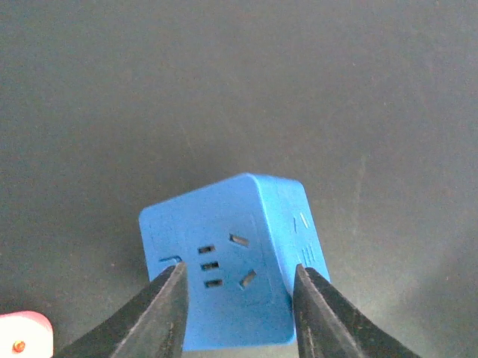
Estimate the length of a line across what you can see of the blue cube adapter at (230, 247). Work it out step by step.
Physical size ~ 5.7 cm
Edges: (212, 185), (259, 344)
Size in pixels = sqrt((259 - 212)**2 + (344 - 185)**2) = 166 px
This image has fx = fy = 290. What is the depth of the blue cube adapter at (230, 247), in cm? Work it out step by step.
Distance from the camera = focal length * physical size / size in pixels = 290 * 5.7 / 166 = 10.0 cm
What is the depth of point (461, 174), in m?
0.26
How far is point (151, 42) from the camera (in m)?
0.19
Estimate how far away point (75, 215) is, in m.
0.15
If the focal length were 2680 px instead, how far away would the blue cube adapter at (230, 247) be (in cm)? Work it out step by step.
Distance from the camera = focal length * physical size / size in pixels = 2680 * 5.7 / 166 = 92.0 cm
